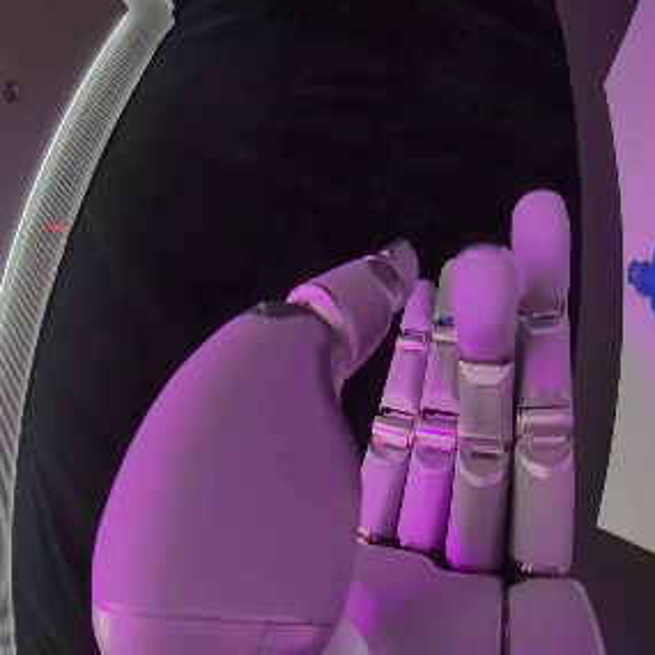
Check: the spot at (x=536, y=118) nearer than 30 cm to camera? no
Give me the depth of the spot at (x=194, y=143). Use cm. Estimated at 93.3 cm.
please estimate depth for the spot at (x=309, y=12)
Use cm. About 88.8 cm from the camera.
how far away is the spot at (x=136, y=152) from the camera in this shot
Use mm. Around 1066 mm.
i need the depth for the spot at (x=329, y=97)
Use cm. It's roughly 77.4 cm from the lens.
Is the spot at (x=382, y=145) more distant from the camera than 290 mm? yes
